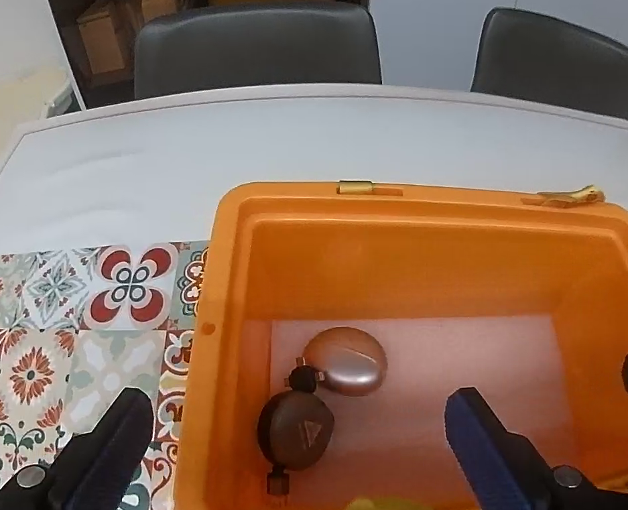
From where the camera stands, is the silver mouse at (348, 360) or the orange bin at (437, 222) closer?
The orange bin

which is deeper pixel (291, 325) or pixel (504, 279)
Pixel (291, 325)

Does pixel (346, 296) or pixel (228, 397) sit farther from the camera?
Pixel (346, 296)

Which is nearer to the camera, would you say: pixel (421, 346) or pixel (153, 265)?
Pixel (421, 346)

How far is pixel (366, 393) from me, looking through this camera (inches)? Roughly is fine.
Around 11 inches

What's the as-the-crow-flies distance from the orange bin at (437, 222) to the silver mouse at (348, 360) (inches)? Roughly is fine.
Around 5 inches

